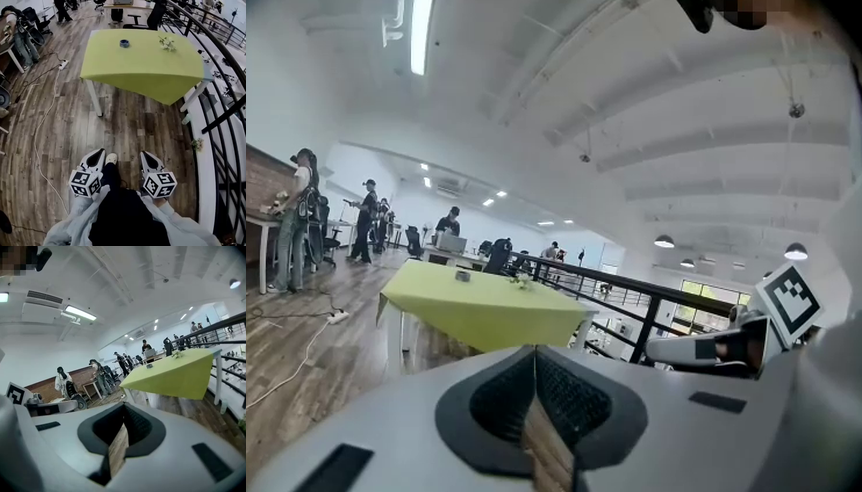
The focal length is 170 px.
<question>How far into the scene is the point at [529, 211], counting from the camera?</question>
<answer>6.54m</answer>
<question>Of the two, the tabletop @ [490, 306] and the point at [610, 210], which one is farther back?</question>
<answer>The point at [610, 210]</answer>
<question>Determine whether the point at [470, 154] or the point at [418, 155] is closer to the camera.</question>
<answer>The point at [418, 155]</answer>
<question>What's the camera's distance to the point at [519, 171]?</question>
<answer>3.37m</answer>
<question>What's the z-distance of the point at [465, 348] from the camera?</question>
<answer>1.32m</answer>
